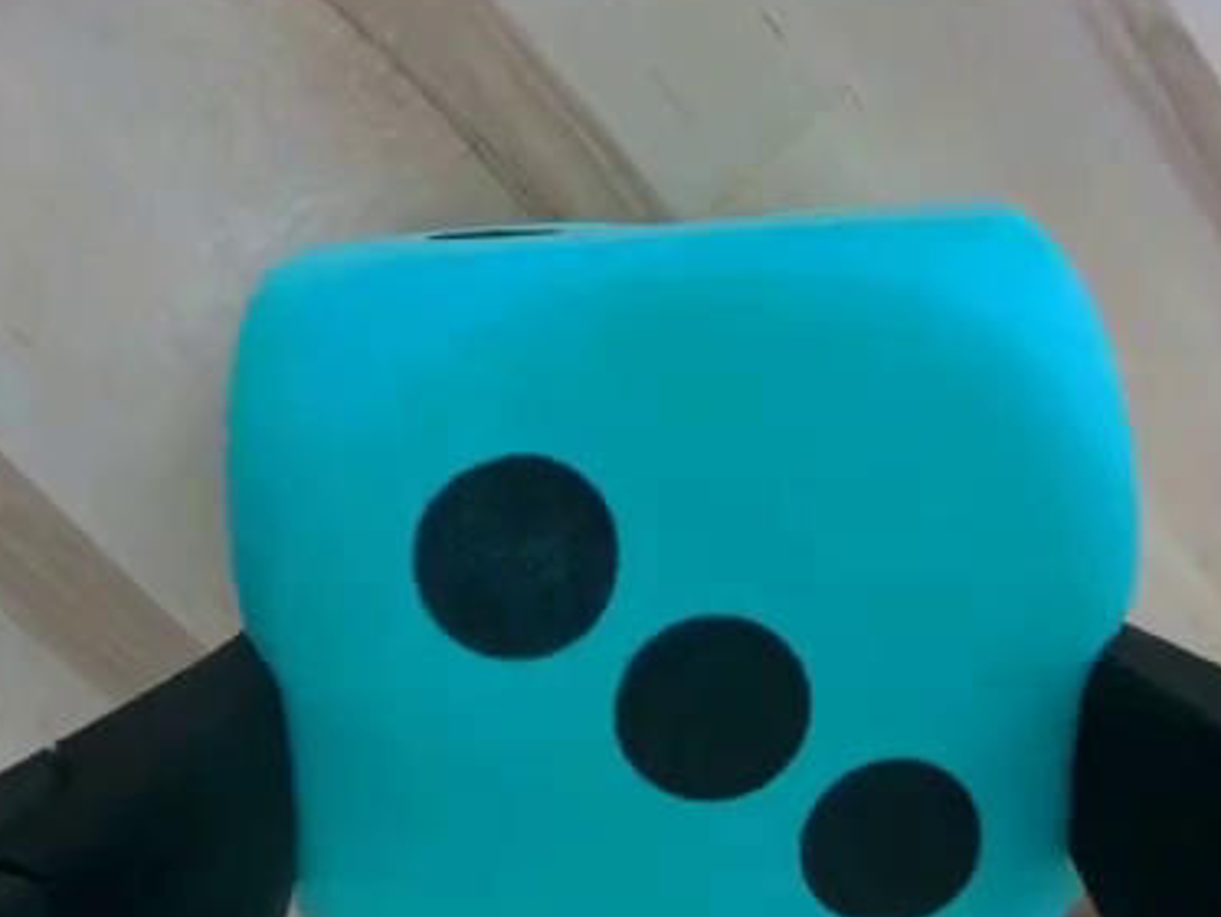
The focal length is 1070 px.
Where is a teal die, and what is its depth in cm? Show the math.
Location: (682, 479)
Opposite edges: (269, 661), (1117, 626)
Size in the image = sqrt((1117 - 269)^2 + (661 - 626)^2) = 849 px
Actual size ≈ 7.2 cm
Distance from the camera = focal length * actual size / size in the image = 1070 * 7.2 / 849 = 9.1 cm
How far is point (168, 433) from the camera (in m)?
0.16
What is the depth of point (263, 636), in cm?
8.9
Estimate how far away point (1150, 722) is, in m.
0.08
